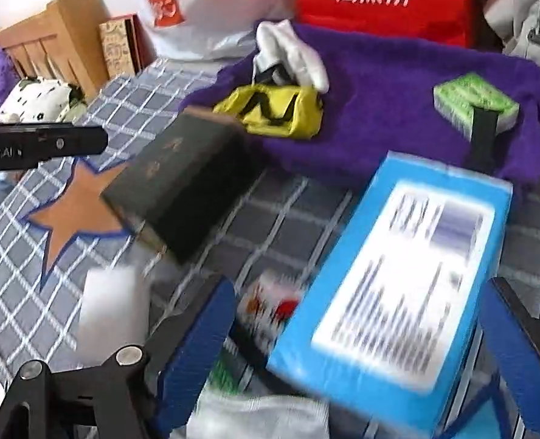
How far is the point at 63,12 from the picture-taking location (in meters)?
0.77

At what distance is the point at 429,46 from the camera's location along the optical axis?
0.36m

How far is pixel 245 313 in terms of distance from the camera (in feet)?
0.84

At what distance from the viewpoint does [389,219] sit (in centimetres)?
20.8

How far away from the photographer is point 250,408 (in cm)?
18.9

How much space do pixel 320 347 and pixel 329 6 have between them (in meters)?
0.41

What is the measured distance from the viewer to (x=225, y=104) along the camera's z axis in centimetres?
37.5

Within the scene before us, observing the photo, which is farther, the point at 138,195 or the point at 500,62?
the point at 500,62

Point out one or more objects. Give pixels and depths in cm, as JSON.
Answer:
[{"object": "blue box", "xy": [399, 285], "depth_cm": 18.2}, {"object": "green tissue pack", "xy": [475, 96], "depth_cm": 29.0}, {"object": "black strap", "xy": [484, 133], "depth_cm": 27.0}, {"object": "purple towel", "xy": [393, 96], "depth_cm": 36.3}, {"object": "dark green book", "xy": [180, 182], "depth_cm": 27.8}, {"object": "white foam block", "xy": [113, 303], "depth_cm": 25.9}]

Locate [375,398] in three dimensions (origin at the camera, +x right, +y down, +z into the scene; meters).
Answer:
(0.044, 0.084, 0.155)

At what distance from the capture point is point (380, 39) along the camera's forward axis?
389mm

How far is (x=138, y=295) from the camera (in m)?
0.27

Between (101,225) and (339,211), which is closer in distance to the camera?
(339,211)

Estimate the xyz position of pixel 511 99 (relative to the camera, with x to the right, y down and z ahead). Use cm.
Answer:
(21.6, -10.9, 27.7)

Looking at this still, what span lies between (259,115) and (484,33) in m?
0.29

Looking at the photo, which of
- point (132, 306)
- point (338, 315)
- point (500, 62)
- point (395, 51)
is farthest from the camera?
point (395, 51)

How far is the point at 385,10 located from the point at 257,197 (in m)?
0.26

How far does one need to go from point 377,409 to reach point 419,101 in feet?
1.00
